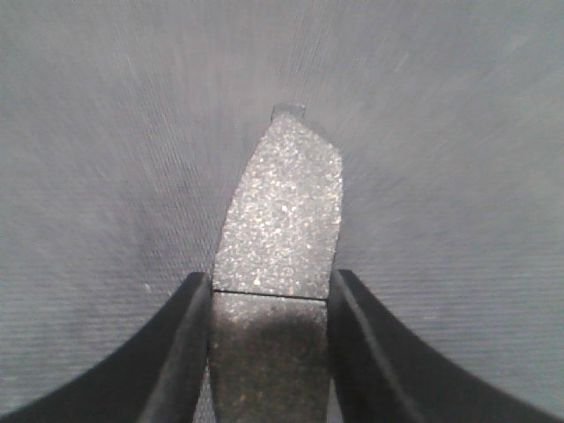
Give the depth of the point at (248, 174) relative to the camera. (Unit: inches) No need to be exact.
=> 5
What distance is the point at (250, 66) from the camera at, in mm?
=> 174
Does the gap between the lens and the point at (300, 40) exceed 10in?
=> no
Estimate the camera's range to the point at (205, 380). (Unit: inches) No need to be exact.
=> 6
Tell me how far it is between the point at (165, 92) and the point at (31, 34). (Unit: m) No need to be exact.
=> 0.06
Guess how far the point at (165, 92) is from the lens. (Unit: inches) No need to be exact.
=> 7
